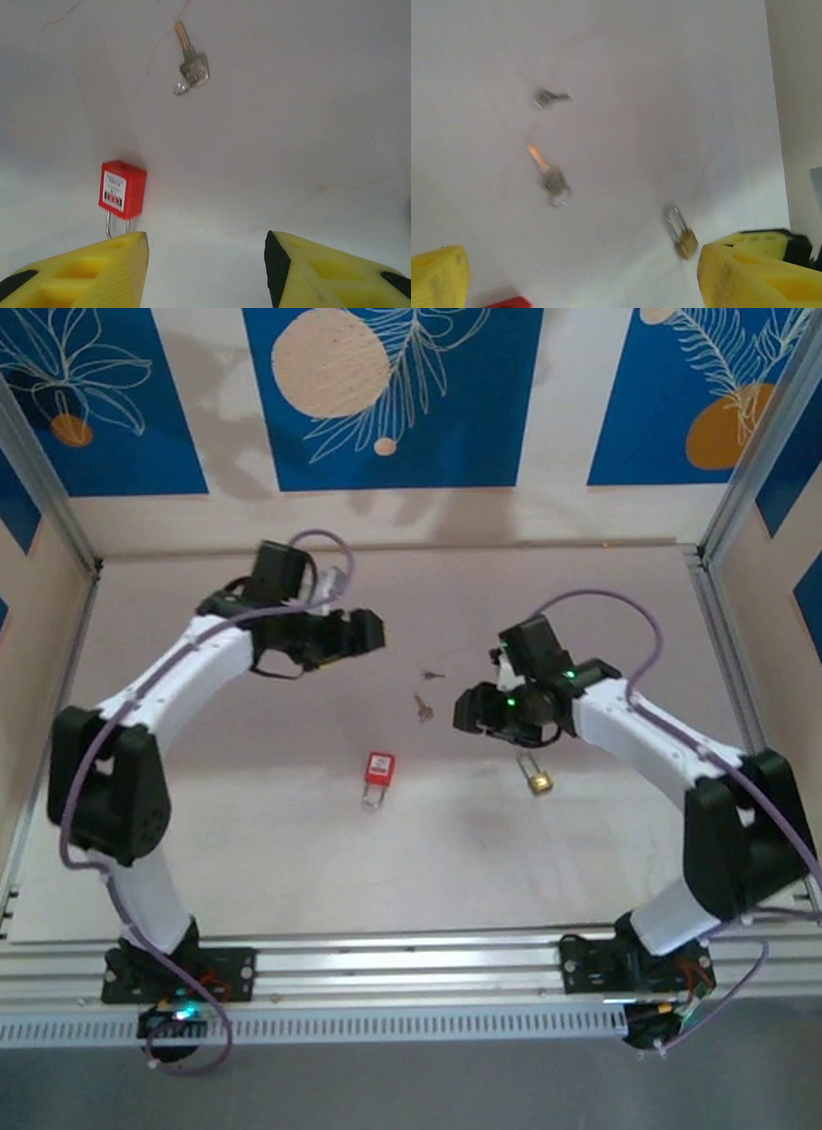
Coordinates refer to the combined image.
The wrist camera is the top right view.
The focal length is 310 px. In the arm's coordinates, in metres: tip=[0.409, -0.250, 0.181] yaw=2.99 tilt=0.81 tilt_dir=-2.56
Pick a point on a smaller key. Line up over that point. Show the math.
Smaller key: pixel (550, 98)
Spot straight below the gripper: (447, 207)
Error right in the picture ≈ 0.088 m
Error up in the picture ≈ 0.089 m
Picture right, in the arm's axes = (cos(yaw), sin(yaw)) = (cos(2.99), sin(2.99)) = (-0.989, 0.151)
Picture up, in the arm's axes = (-sin(yaw), cos(yaw)) = (-0.151, -0.989)
Move = error right × picture right + error up × picture up = 0.088 × (-0.989, 0.151) + 0.089 × (-0.151, -0.989) = (-0.100, -0.075) m
New position = tip + move = (0.409, -0.250) + (-0.100, -0.075) = (0.309, -0.325) m
Length of the move = √((-0.100)² + (-0.075)²) = 0.125 m
Lined up before the move (within 0.02 m)? 0.125 ≥ 0.02, so no
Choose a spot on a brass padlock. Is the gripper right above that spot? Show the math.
Brass padlock: pixel (682, 233)
Spot straight below the gripper: (447, 207)
Error right in the picture ≈ 0.281 m
Error up in the picture ≈ -0.060 m
Picture right, in the arm's axes = (cos(yaw), sin(yaw)) = (cos(2.99), sin(2.99)) = (-0.989, 0.151)
Picture up, in the arm's axes = (-sin(yaw), cos(yaw)) = (-0.151, -0.989)
Move = error right × picture right + error up × picture up = 0.281 × (-0.989, 0.151) + (-0.060) × (-0.151, -0.989) = (-0.269, 0.102) m
New position = tip + move = (0.409, -0.250) + (-0.269, 0.102) = (0.140, -0.148) m
Length of the move = √((-0.269)² + 0.102²) = 0.288 m
Lined up (within 0.02 m)? 0.288 ≥ 0.02, so no
